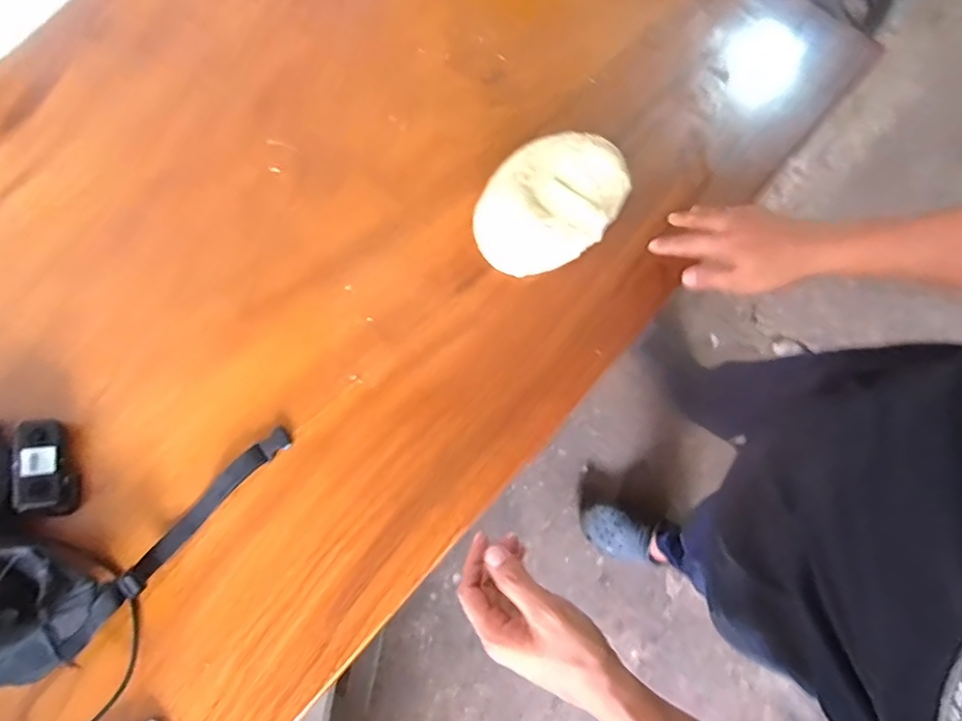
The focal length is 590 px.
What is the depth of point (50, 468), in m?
0.668
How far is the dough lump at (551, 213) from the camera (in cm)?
71.0
